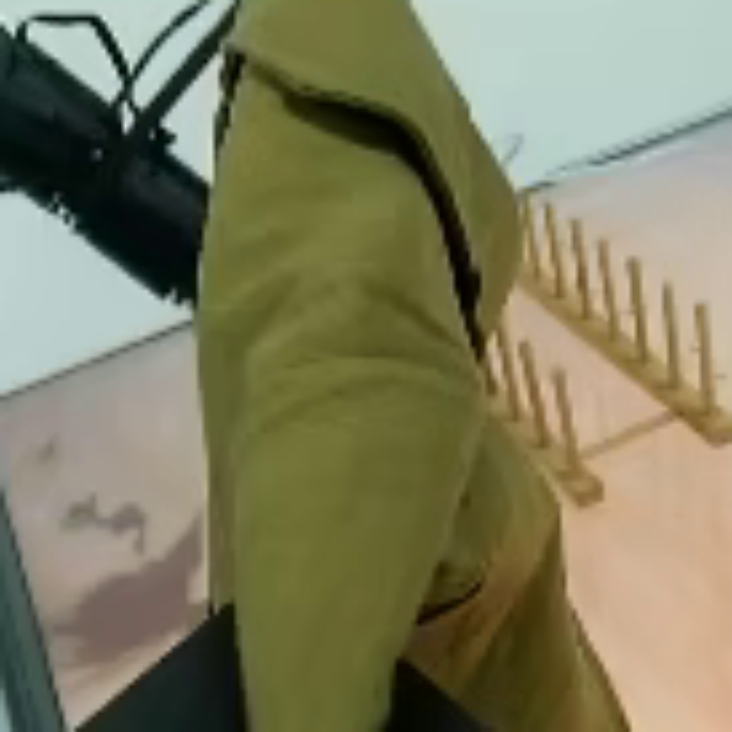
Is the point at 691,723 at a shallower depth than the point at 141,440? True or false? -> True
What's the distance from my viewpoint to the point at 114,617? I need it in cm. -> ~80.2 cm
Along the viewing direction, how far away is the point at 72,419? I need it in cm. -> ~103.4 cm
Who's closer to the camera, the point at 125,590 or the point at 681,216? -> The point at 125,590
